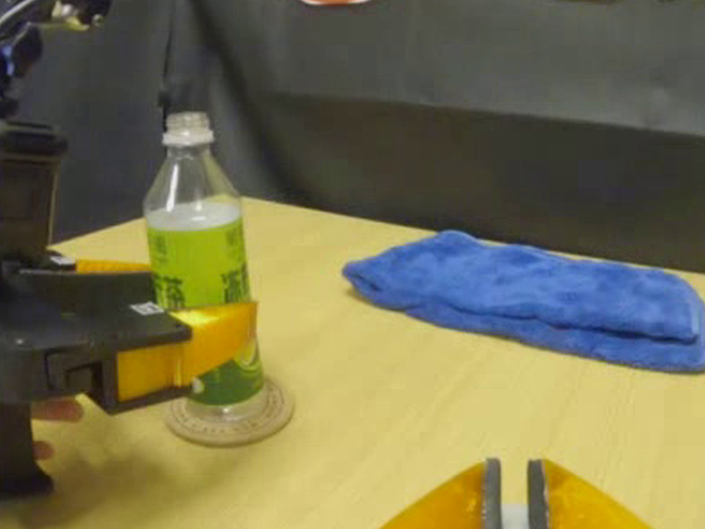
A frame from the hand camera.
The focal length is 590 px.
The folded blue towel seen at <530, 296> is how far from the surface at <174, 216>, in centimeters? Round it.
33 cm
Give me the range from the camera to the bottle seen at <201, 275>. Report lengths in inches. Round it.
13 in
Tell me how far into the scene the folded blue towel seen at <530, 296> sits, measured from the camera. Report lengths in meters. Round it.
0.51 m
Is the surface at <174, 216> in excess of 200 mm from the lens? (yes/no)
yes
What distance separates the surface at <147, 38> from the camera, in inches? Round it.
38 in
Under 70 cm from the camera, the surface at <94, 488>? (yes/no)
yes
